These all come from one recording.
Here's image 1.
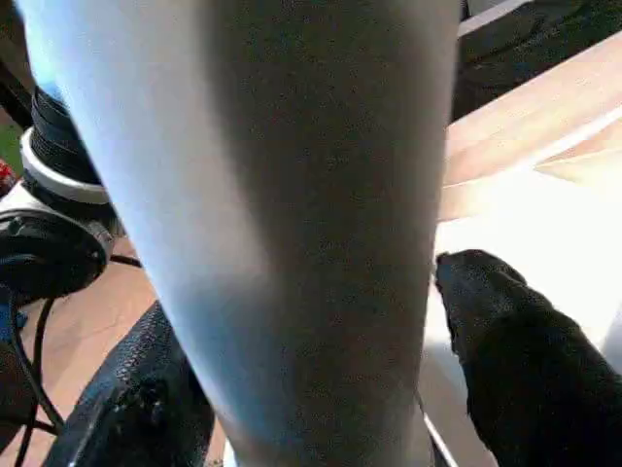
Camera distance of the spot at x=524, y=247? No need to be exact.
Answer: 28 cm
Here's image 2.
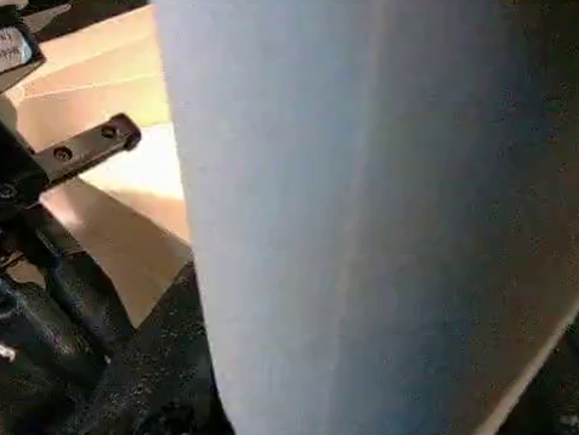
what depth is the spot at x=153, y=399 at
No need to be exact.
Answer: 7 cm
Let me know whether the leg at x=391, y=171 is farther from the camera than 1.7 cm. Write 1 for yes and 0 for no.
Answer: 1
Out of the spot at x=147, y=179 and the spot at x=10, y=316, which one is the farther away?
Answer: The spot at x=147, y=179
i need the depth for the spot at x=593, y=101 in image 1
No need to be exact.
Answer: 39 cm
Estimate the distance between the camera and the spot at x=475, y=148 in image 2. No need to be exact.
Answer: 4 cm
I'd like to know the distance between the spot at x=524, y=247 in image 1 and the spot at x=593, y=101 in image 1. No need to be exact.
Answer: 24 cm
